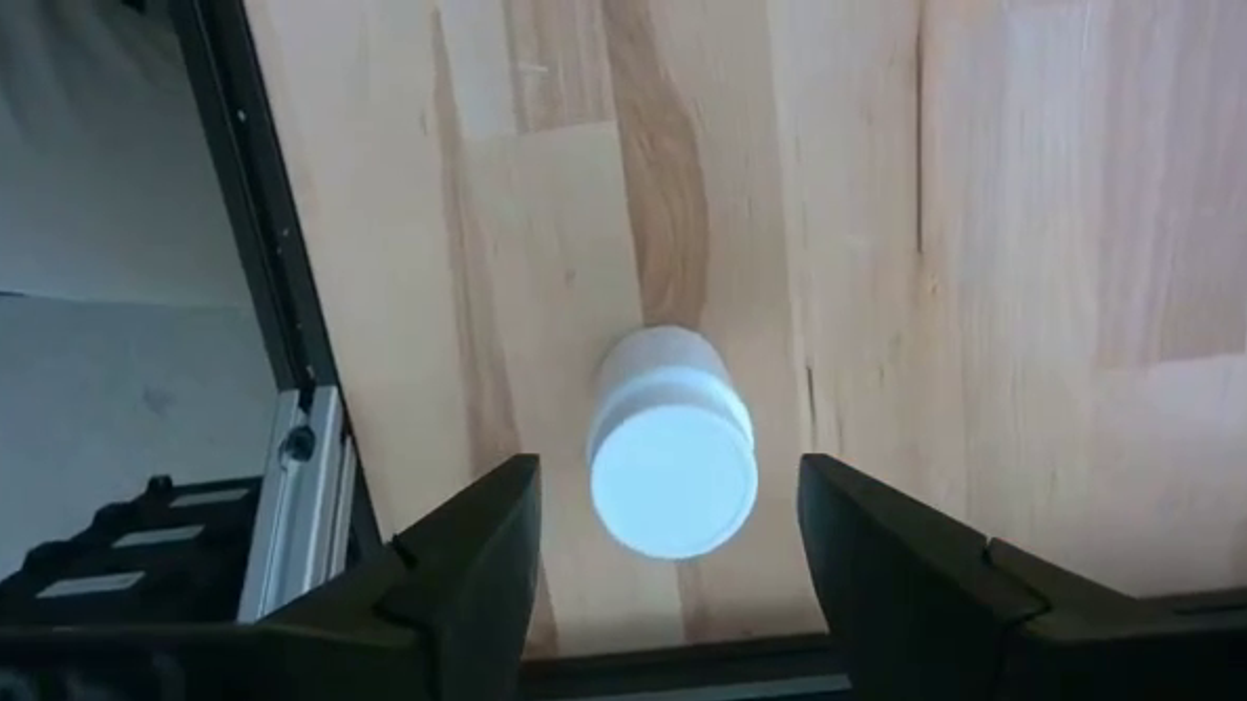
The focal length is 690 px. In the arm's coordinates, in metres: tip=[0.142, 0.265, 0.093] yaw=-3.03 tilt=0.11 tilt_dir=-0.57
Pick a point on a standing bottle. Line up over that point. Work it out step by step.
Standing bottle: at (662, 362)
Going straight down, the gripper lands at: (684, 425)
Error right in the image ~ -0.006 m
Error up in the image ~ 0.005 m
Image right, in the arm's axes = (cos(yaw), sin(yaw)) = (cos(-3.03), sin(-3.03)) = (-0.994, -0.111)
Image up, in the arm's axes = (-sin(yaw), cos(yaw)) = (0.111, -0.994)
Move = error right * image right + error up * image up = -0.006 * (-0.994, -0.111) + 0.005 * (0.111, -0.994) = (0.007, -0.004) m
Target = tip + move = (0.142, 0.265) + (0.007, -0.004) = (0.149, 0.261) m
Distance to move = sqrt(0.007**2 + (-0.004)**2) = 0.008 m
Lined up already (within 0.02 m)? 0.008 < 0.02, so yes
